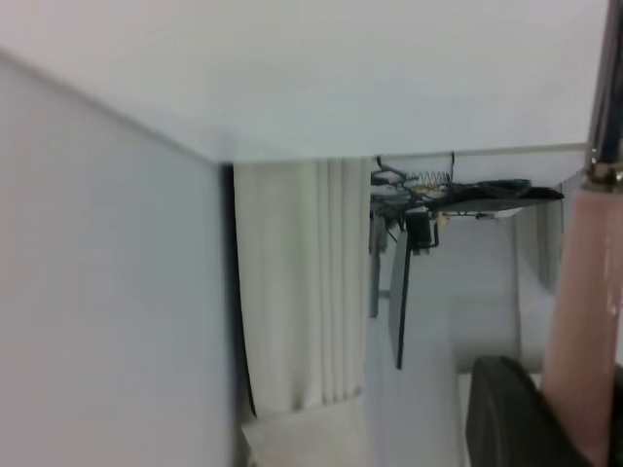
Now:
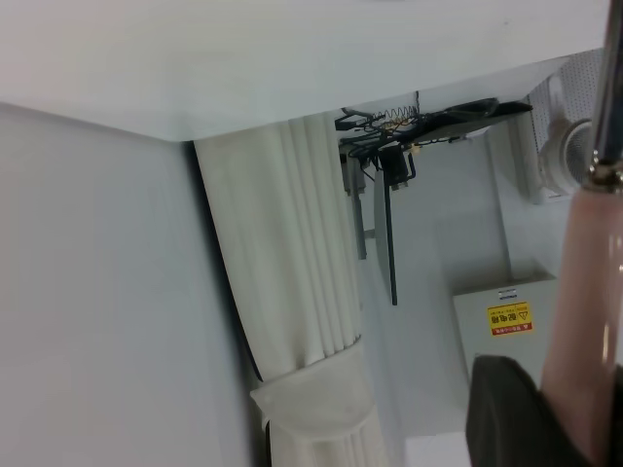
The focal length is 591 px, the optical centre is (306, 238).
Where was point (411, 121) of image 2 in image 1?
[442, 188]
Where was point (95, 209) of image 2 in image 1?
[130, 207]
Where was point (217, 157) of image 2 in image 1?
[252, 184]
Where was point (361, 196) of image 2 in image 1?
[381, 255]
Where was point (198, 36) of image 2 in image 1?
[262, 53]
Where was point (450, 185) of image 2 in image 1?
[471, 261]
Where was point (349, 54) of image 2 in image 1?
[400, 99]
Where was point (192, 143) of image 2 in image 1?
[231, 166]
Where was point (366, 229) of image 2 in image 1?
[381, 288]
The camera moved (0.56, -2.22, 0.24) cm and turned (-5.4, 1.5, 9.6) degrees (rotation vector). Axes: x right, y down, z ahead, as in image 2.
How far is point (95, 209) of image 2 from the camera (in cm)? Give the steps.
Match in image 1: (130, 207)
Lens distortion: small
Corrected for the turn = (130, 207) rotated by (5.4, -1.5, -9.6) degrees = (104, 182)
Disparity in y = 182 - 209 = -27 px
Pixels from centre = 182 - 238 = -56 px
Depth = (focal length * move down - pixels from centre * move ahead) / disparity = (591 * (-2.22) - (-56) * 0.24) / (-27) = (-1312.02 - (-13.44)) / (-27) = -1298.58 / (-27) = 48.1 cm
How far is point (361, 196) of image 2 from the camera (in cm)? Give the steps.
Match in image 1: (381, 255)
Lens distortion: small
Corrected for the turn = (381, 255) rotated by (5.4, -1.5, -9.6) degrees = (363, 188)
Disparity in y = 188 - 196 = -8 px, too small to triangulate
Depth: about 182.2 cm
